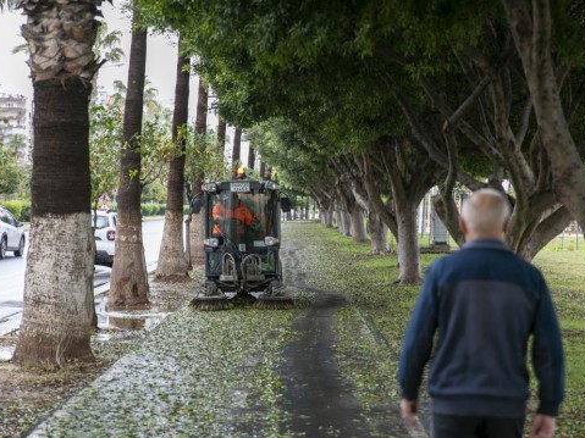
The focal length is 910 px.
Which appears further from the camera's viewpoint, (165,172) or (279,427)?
(165,172)

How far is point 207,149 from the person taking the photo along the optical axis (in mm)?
28680

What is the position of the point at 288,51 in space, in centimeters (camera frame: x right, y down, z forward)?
(-4, -203, 1104)

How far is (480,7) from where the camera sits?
10.1 metres

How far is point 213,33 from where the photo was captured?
1250 centimetres

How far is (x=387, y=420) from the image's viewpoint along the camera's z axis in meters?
8.53

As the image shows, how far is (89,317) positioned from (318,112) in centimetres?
782

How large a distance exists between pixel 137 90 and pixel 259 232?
3.95m

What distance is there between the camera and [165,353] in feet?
41.4

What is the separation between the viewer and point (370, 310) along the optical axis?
61.9 feet

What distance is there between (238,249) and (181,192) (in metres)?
5.36

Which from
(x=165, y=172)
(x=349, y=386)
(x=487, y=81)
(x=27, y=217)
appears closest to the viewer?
(x=349, y=386)

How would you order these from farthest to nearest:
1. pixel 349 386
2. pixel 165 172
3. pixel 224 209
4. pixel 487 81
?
1. pixel 165 172
2. pixel 224 209
3. pixel 487 81
4. pixel 349 386

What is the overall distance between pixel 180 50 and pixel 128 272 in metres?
5.09

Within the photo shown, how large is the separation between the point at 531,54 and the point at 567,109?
6.16 m

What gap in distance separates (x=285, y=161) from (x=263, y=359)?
34.7 metres

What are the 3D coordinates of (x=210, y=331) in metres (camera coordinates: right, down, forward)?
(-1.36, 1.87, 15.11)

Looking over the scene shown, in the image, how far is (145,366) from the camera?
1148cm

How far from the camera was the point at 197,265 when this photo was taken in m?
31.1

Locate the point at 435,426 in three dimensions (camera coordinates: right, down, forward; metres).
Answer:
(0.67, 0.97, 4.25)

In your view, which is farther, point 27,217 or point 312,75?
point 27,217

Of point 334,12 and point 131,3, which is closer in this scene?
point 334,12

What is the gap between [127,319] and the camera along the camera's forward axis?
1673cm
